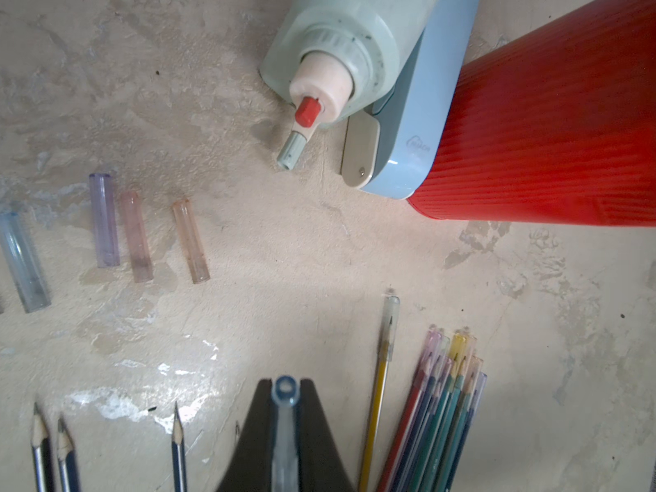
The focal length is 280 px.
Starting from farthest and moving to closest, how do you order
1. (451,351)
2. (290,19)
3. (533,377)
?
(533,377) → (451,351) → (290,19)

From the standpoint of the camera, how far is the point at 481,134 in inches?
6.30

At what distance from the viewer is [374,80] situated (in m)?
0.120

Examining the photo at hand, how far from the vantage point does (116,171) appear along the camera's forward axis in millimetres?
131

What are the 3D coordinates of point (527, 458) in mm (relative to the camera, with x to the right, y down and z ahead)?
(212, 214, 337)

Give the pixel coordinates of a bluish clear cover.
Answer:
(285,408)

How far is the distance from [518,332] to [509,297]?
4.0 centimetres

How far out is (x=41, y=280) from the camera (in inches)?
4.65

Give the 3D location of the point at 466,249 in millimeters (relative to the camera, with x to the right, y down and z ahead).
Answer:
(119, 2, 263)

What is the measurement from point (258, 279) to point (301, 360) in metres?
0.063

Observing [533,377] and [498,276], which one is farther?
[533,377]

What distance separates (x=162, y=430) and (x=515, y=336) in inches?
12.74

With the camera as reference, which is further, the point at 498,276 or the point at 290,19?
the point at 498,276

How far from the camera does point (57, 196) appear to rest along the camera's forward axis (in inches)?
4.70

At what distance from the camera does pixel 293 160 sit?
0.508 feet

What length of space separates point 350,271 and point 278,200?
0.072 m

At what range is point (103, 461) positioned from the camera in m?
0.139

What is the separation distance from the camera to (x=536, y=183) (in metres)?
0.151
